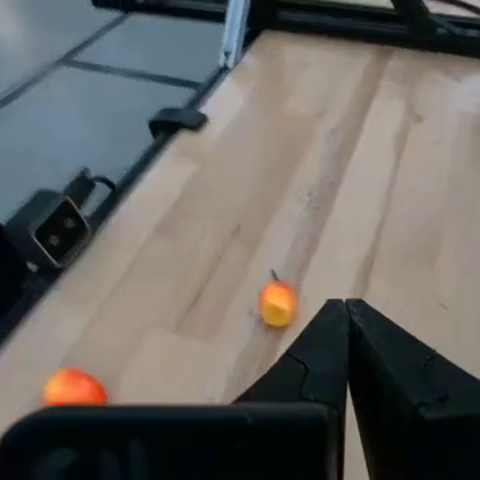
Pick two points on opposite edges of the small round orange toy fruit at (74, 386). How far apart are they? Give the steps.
Actual span ≈ 3.3 cm
Edge pixels: (44, 386), (102, 386)
Span in the image = 102 − 44 = 58 px
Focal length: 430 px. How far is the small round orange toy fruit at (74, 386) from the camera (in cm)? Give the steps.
Distance = focal length × actual span ÷ span in the image = 430 × 3.3 ÷ 58 = 24.5 cm
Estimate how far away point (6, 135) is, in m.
1.804
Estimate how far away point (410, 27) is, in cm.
54.6
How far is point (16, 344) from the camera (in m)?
0.301
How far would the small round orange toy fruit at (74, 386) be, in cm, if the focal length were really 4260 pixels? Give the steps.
Distance = focal length × actual span ÷ span in the image = 4260 × 3.3 ÷ 58 = 242.4 cm
